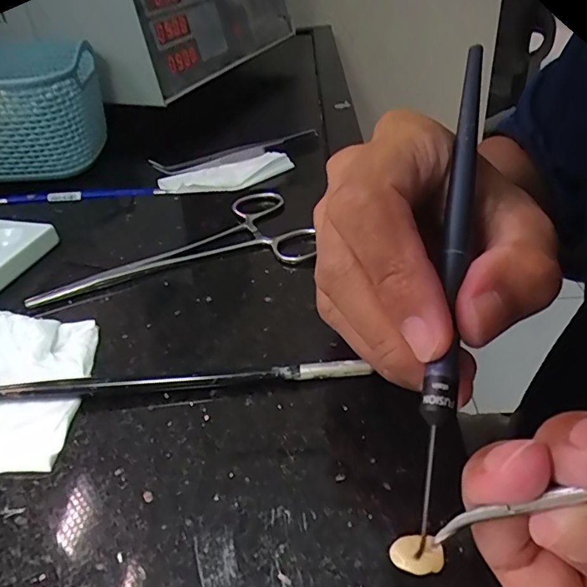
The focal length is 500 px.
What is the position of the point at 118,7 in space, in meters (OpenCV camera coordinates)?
(-0.160, -0.261, 0.452)

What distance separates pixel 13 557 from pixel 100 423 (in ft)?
0.16

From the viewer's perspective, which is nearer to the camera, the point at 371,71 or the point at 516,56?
the point at 371,71

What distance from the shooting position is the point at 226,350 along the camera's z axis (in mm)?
204

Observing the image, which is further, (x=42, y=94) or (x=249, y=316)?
(x=42, y=94)

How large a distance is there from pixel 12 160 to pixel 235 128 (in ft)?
0.88

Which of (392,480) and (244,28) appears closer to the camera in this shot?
(392,480)

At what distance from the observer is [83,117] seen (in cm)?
39.2

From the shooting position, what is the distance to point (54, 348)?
0.21 metres

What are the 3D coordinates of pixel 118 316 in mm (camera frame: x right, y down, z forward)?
(-80, 10, 226)

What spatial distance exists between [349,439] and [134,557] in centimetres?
7.3

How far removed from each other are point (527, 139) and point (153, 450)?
31.8 cm

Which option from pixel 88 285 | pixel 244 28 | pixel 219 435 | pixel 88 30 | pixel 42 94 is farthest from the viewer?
pixel 244 28

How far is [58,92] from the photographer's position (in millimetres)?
362

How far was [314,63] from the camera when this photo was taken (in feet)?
2.40

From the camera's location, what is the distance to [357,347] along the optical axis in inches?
6.11

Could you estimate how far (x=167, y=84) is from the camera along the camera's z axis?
18.06 inches

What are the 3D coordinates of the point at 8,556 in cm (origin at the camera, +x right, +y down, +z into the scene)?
(-8.2, 7.6, 14.3)

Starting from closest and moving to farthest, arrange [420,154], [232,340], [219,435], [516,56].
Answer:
[420,154] < [219,435] < [232,340] < [516,56]

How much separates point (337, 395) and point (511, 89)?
4.248 ft

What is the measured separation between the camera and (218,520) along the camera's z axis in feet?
0.48

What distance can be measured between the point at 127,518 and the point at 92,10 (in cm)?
40.4

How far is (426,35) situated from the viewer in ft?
3.22
